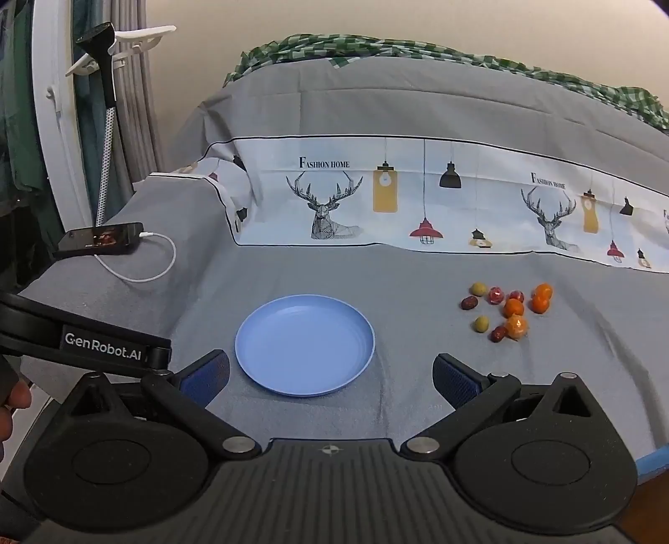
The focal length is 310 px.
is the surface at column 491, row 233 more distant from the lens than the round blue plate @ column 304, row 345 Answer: yes
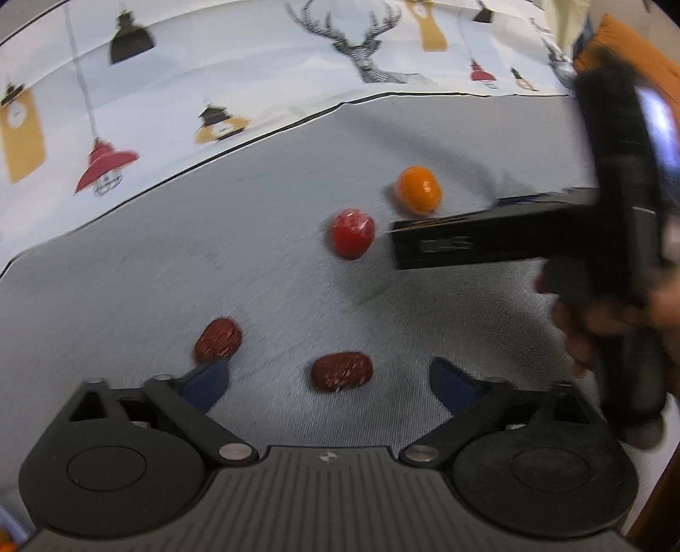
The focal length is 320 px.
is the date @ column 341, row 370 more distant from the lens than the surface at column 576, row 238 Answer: yes
